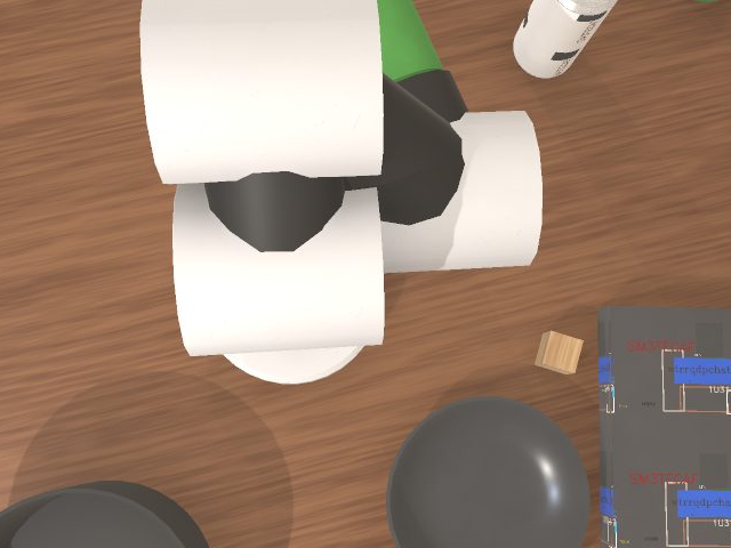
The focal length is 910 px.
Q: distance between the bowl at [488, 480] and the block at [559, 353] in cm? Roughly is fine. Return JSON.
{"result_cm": 11}
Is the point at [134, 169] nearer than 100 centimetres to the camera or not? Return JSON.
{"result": true}
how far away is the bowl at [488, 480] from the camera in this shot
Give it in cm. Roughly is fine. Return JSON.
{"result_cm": 71}
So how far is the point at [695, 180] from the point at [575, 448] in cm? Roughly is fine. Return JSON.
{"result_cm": 25}
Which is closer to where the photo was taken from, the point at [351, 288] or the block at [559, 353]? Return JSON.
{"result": "point at [351, 288]"}
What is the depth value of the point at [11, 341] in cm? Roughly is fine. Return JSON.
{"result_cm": 71}
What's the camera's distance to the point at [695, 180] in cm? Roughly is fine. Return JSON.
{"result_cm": 75}
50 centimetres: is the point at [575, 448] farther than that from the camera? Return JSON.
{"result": true}
